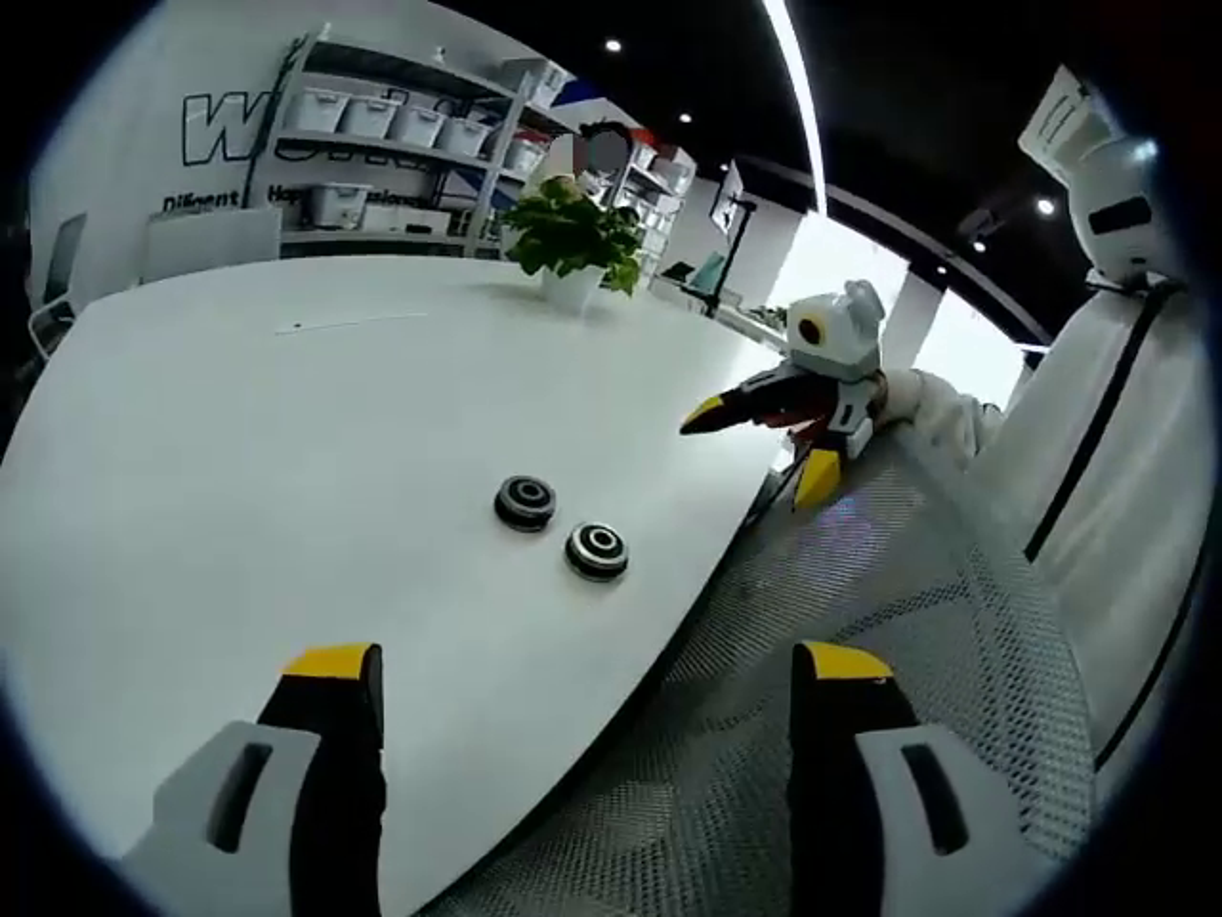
<question>I need to know whether the small round metal wheel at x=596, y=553 is too wide for fingers that open to 3 centimeters. Is it? Return JSON.</question>
<answer>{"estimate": true}</answer>
<question>Imagine the robot picked up the leafy plant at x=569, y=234 and placed it at the small round metal wheel. Would it have moved the object closer to the camera or farther from the camera? Return JSON.</question>
<answer>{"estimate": "closer"}</answer>
<question>In image coordinates, must the leafy plant move up or down to reach the small round metal wheel? Return JSON.</question>
<answer>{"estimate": "down"}</answer>
